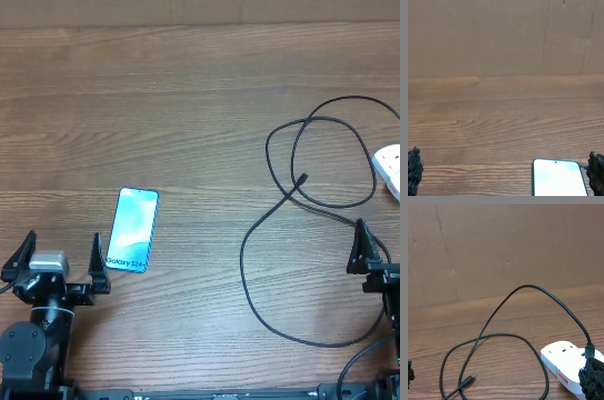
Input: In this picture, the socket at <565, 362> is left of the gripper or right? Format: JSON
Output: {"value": "right"}
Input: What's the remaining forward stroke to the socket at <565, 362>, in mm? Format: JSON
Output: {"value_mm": 124}
